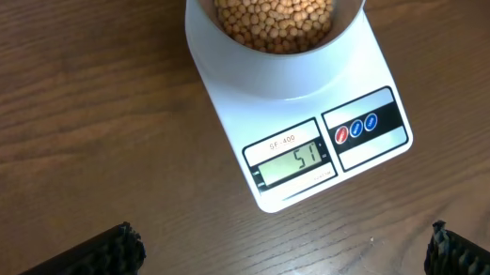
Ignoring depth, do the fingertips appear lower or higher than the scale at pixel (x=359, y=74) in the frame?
lower
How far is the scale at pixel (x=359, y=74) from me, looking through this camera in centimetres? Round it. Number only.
26
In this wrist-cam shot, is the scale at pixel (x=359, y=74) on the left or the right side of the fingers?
right
